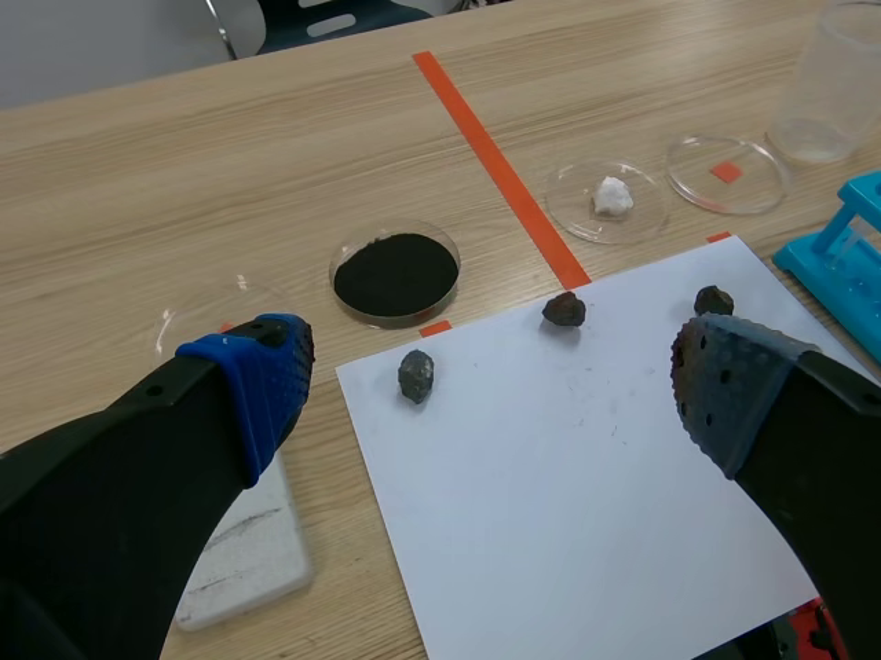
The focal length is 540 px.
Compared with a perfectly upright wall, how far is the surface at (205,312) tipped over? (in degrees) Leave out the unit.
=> 90
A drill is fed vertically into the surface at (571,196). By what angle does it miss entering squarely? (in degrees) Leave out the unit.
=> 0
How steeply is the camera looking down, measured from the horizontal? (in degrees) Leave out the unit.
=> 54
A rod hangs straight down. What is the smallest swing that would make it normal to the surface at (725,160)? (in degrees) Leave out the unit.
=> 0
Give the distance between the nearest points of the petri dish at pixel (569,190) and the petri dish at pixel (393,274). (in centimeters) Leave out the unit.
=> 8
